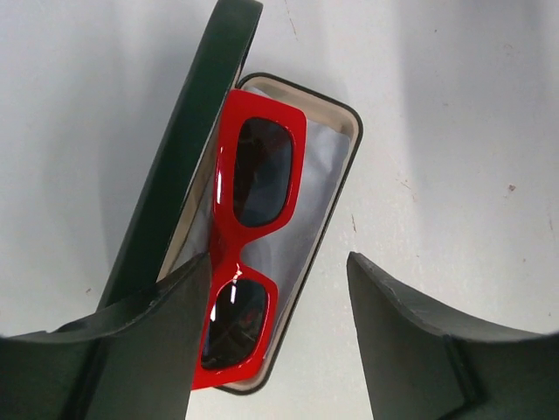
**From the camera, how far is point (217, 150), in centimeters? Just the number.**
14.1

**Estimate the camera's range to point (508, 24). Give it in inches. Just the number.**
7.9

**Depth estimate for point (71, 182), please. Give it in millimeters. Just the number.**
175

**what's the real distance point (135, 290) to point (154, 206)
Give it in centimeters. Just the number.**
2.7

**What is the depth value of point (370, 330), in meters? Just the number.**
0.113

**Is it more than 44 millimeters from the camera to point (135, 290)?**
Yes

